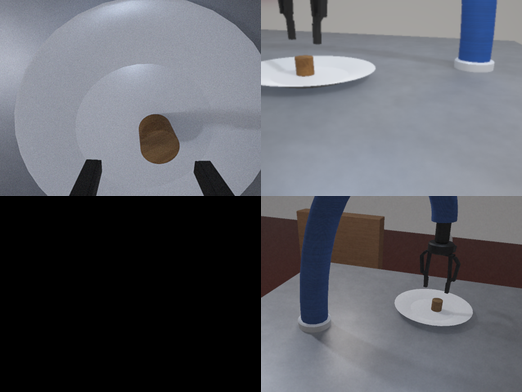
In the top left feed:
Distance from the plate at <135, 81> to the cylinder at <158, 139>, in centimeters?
About 5.8 centimeters
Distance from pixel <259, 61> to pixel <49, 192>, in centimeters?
About 24.1 centimeters
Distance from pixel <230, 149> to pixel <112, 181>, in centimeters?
About 13.4 centimeters
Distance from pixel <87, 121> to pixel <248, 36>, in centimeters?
About 17.3 centimeters
